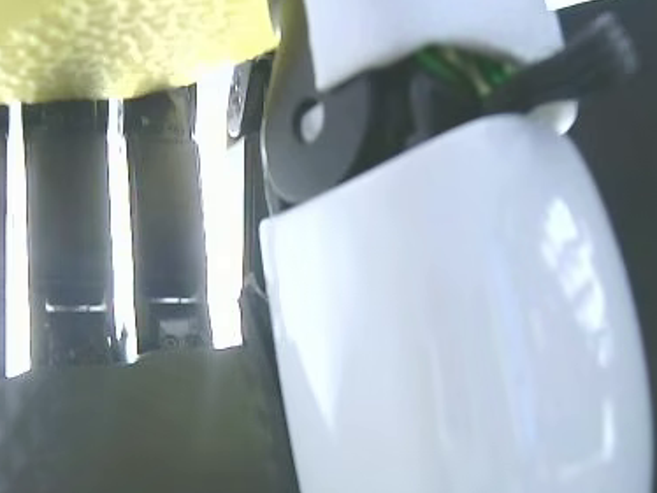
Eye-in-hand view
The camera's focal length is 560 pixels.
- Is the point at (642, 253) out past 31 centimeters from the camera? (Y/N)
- Y
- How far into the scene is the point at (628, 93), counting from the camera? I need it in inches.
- About 23.9 inches
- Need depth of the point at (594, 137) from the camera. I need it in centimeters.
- About 62.2 centimeters
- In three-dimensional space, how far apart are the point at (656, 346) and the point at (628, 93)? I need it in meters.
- About 0.299 meters
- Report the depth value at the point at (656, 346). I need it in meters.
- About 0.681 meters
